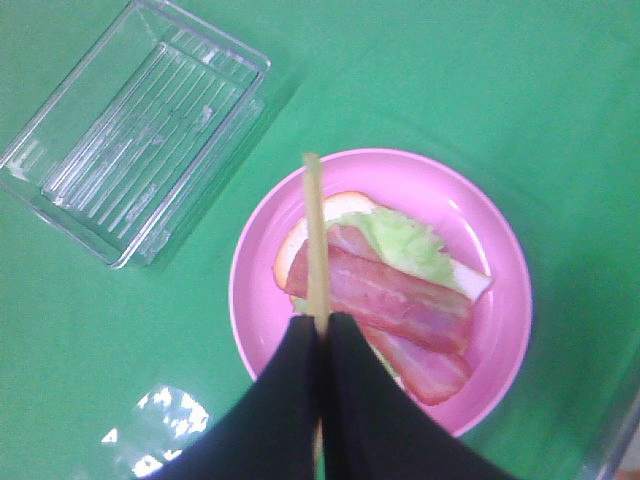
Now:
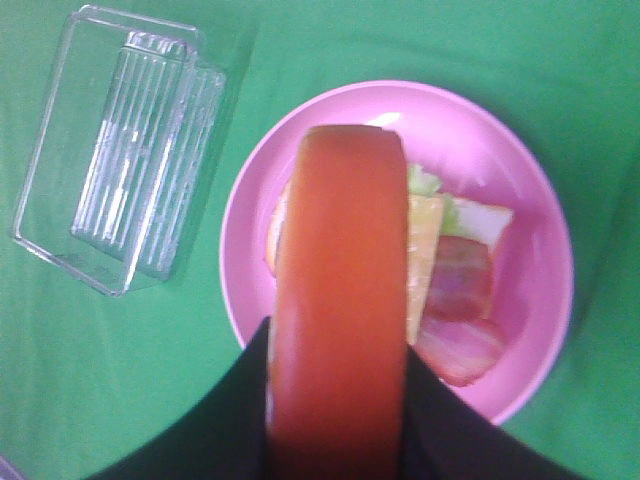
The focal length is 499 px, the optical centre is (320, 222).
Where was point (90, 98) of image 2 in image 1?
[113, 75]
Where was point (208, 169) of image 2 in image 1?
[224, 176]
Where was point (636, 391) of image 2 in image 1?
[546, 434]
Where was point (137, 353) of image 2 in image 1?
[92, 330]
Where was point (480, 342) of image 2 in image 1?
[453, 373]
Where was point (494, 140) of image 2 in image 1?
[486, 224]
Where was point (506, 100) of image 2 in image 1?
[491, 199]
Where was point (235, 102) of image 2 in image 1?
[266, 128]
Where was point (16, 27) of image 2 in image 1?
out of view
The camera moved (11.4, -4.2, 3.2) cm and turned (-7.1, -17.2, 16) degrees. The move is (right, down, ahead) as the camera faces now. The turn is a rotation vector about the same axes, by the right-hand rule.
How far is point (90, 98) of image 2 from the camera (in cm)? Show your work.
Match in image 1: (113, 75)
Lens distortion: small
Corrected for the turn = (113, 75) rotated by (7.1, 17.2, -16) degrees = (229, 62)
Disparity in x = 229 - 90 = 139 px
Pixels from centre = 229 - 320 = -91 px
Depth = (focal length · move right - pixels from centre · move ahead) / disparity = (499 · 11.4 - (-91) · 3.2) / 139 = (5688.6 - (-291.2)) / 139 = 5979.8 / 139 = 43.0 cm
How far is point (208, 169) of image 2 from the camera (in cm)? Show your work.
Match in image 1: (224, 176)
Lens distortion: small
Corrected for the turn = (224, 176) rotated by (7.1, 17.2, -16) degrees = (355, 122)
Disparity in x = 355 - 208 = 147 px
Pixels from centre = 355 - 320 = 35 px
Depth = (focal length · move right - pixels from centre · move ahead) / disparity = (499 · 11.4 - 35 · 3.2) / 147 = (5688.6 - 112) / 147 = 5576.6 / 147 = 37.9 cm
